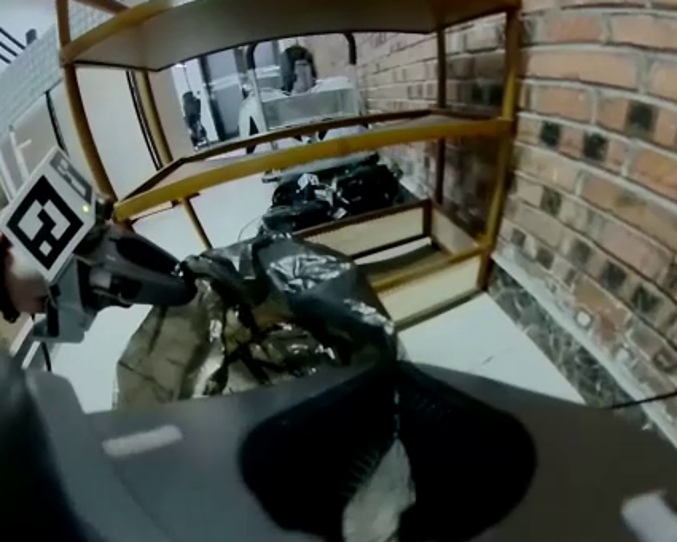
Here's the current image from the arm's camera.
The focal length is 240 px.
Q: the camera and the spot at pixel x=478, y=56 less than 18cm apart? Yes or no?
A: No
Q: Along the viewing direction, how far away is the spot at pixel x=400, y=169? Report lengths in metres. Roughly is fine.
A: 0.99m
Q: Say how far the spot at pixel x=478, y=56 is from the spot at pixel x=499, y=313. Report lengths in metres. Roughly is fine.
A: 0.63m
